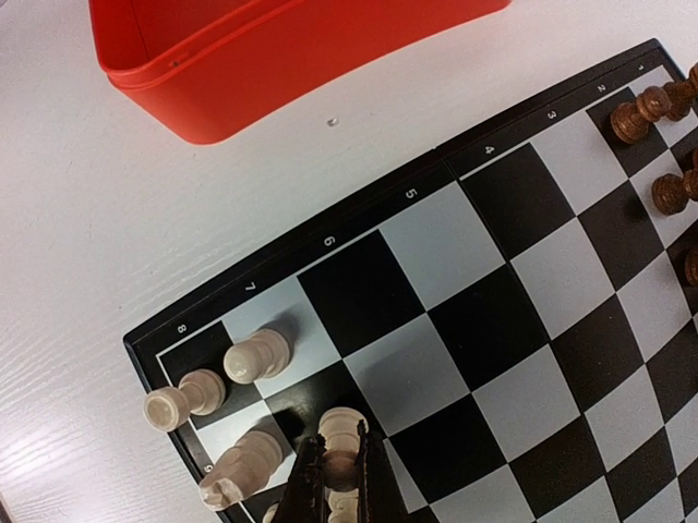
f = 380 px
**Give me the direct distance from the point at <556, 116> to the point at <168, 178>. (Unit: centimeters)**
16.3 cm

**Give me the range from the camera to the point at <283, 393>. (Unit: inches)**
4.8 in

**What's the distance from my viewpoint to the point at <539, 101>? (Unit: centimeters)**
12.1 cm

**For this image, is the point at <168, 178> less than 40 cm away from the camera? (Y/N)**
Y

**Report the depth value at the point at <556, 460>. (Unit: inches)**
4.2 in

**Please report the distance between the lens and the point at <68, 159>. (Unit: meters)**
0.163 m

